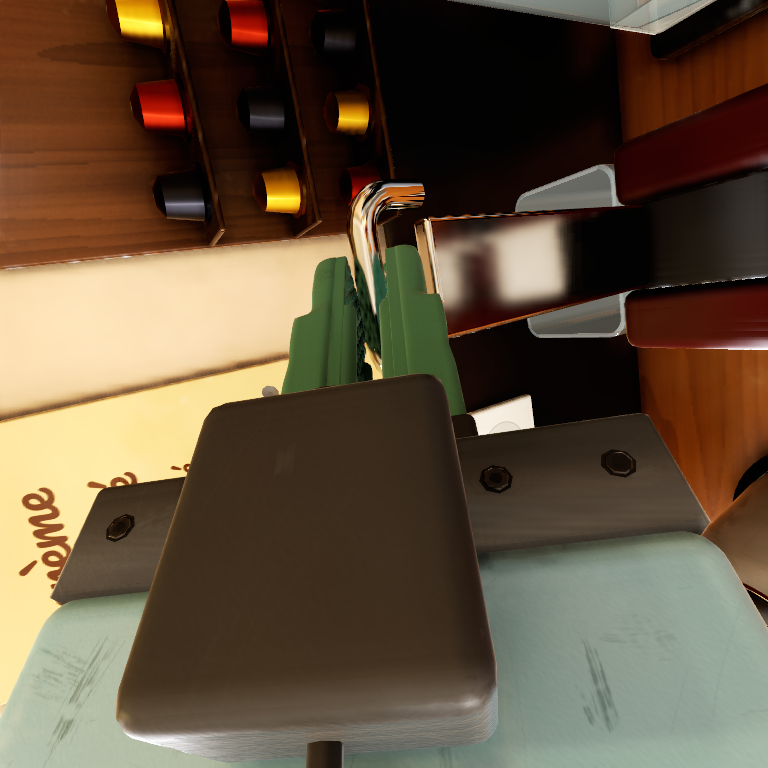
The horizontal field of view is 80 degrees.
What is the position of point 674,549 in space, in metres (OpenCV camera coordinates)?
(0.036, 0.021, 0.057)

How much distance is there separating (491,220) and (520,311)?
3.9 cm

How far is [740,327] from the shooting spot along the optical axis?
227 mm

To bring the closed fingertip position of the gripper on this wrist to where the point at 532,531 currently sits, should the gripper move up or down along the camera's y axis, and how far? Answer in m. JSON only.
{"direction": "down", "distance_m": 0.052}

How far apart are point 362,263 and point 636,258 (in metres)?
0.176

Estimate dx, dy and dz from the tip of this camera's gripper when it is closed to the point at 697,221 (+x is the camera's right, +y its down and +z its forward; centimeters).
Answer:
(16.2, -5.0, 7.8)

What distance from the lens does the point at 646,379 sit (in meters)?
0.528

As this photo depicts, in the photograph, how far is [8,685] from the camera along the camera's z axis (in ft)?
0.920

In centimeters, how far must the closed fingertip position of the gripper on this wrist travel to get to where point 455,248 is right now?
3.6

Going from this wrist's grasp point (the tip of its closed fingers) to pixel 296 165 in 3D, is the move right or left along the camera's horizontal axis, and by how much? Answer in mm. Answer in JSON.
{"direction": "left", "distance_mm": 52}

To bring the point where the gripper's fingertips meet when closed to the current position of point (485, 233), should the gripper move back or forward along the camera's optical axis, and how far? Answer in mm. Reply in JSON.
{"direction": "forward", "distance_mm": 21}

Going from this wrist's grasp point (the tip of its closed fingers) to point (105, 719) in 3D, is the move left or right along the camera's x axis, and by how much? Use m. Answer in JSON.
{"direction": "left", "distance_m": 0.030}

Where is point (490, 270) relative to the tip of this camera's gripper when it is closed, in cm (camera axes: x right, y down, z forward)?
(4.5, -1.2, 2.4)

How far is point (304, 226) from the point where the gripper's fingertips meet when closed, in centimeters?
18.1

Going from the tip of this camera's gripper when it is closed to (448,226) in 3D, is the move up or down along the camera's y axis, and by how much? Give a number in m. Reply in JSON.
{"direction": "up", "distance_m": 0.024}

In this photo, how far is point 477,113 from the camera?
0.398 meters

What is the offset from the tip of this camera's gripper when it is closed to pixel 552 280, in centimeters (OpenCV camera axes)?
(7.8, -1.3, 4.8)

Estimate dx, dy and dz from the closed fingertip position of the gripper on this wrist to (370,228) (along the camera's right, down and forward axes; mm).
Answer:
(-1, -16, -11)

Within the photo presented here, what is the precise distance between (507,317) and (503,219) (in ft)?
0.126

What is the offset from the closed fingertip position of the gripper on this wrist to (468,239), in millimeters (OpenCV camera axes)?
(35, -21, 16)
